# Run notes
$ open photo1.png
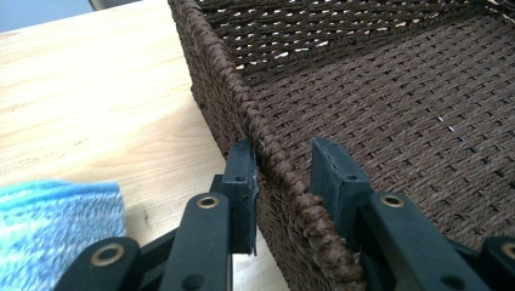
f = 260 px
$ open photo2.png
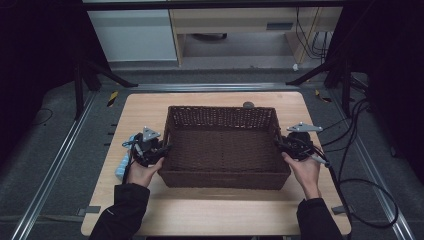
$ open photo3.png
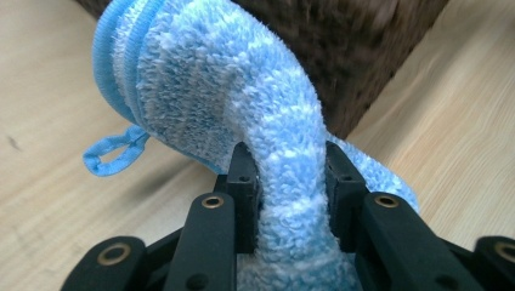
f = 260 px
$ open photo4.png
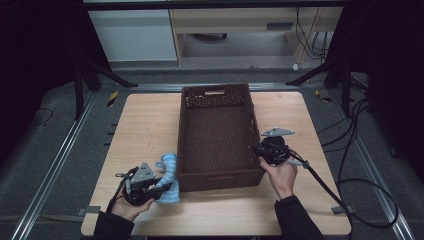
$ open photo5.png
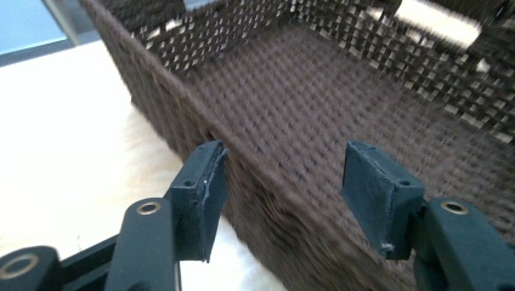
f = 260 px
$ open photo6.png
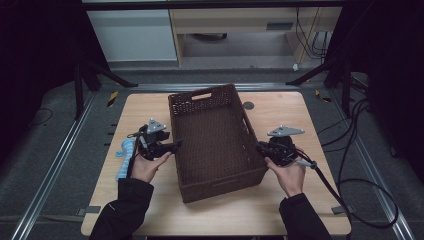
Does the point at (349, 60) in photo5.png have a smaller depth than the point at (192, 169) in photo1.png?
No.
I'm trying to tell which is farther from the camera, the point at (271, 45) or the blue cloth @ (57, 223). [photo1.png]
The point at (271, 45).
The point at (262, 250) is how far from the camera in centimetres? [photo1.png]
18.1 centimetres.
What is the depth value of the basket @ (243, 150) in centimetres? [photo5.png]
10.0 centimetres.
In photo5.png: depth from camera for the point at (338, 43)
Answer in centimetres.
34.7 centimetres.
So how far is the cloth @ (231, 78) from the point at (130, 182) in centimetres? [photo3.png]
13.0 centimetres.
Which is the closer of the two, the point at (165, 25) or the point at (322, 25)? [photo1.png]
The point at (322, 25).
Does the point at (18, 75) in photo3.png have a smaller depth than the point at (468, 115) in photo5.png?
Yes.
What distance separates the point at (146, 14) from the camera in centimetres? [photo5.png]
24.5 centimetres.
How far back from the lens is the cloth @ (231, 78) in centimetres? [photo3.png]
8.5 centimetres.
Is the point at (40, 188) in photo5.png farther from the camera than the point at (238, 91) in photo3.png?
Yes.
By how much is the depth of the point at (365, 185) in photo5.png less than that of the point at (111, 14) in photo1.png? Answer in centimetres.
24.7 centimetres.
